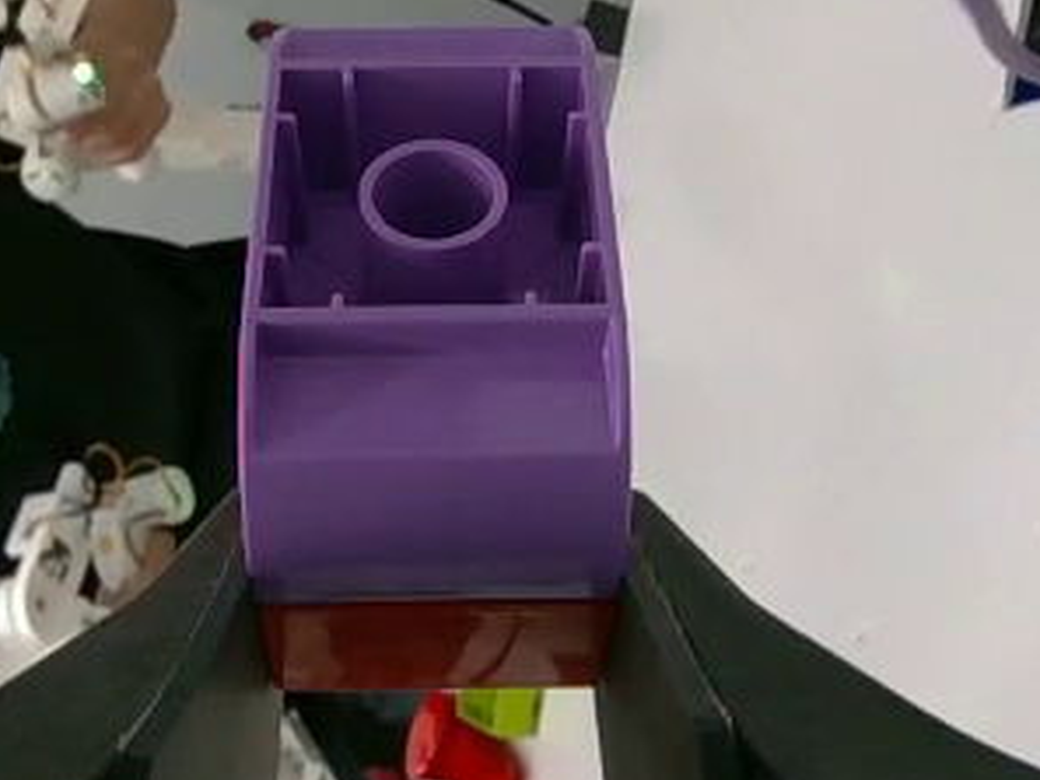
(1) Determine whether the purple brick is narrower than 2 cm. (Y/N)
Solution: N
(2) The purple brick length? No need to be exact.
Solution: About 5 cm
